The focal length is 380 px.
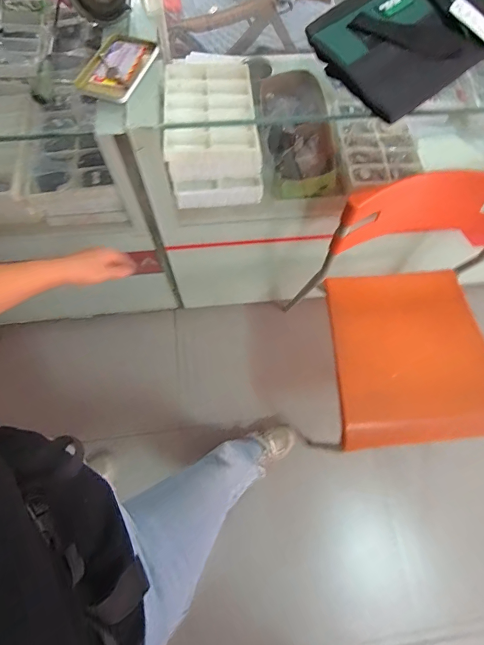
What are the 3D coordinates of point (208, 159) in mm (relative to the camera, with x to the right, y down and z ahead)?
(-63, -306, 653)

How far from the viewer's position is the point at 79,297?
123.2 cm

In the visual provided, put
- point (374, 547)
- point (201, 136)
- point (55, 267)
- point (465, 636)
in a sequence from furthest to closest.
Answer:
1. point (374, 547)
2. point (465, 636)
3. point (201, 136)
4. point (55, 267)

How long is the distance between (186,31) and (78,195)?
828 mm

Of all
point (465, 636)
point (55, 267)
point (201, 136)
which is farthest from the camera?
point (465, 636)

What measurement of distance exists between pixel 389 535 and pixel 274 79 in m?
1.478

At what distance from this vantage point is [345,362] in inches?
35.89

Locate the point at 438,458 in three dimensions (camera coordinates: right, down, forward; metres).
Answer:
(0.798, 0.528, 1.650)

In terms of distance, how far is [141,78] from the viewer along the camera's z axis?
1.711 feet

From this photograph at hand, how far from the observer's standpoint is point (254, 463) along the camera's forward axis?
3.653 feet

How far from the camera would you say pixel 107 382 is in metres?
1.282

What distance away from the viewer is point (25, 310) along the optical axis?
1195 millimetres

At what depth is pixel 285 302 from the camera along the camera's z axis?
1300 millimetres

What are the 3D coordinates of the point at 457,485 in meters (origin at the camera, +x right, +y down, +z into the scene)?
(0.829, 0.600, 1.577)

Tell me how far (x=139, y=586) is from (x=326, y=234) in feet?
2.380

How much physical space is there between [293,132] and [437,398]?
670mm

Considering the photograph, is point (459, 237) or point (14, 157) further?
point (459, 237)

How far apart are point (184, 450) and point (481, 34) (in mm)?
1254

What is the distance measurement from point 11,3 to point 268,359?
1.157 metres

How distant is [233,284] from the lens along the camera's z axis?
3.895 feet

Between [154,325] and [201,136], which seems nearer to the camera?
[201,136]

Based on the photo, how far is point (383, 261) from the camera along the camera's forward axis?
108.1 cm

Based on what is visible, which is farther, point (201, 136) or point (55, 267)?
point (201, 136)
